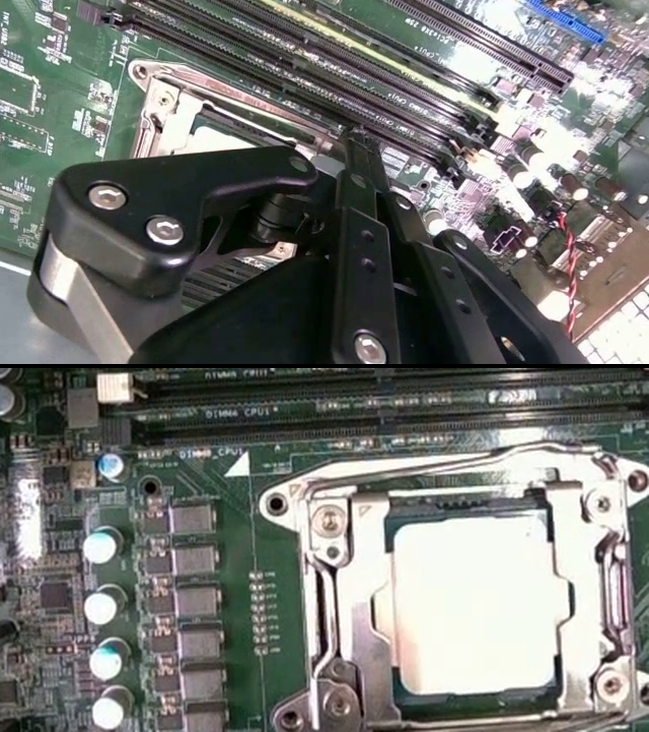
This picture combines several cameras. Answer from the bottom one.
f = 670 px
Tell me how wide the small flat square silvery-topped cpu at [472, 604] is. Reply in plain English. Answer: It's about 45mm across.
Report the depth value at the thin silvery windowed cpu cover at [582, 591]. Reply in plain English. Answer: It's about 166mm away.
